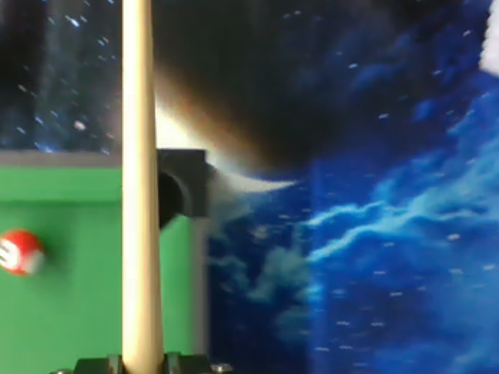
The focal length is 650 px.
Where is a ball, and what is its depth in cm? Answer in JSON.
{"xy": [16, 248], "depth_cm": 35.4}
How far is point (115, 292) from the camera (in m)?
0.372
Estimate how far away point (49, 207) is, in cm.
37.8
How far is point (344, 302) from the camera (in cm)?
41.9
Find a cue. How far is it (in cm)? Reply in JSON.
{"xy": [141, 307], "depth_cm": 16.9}
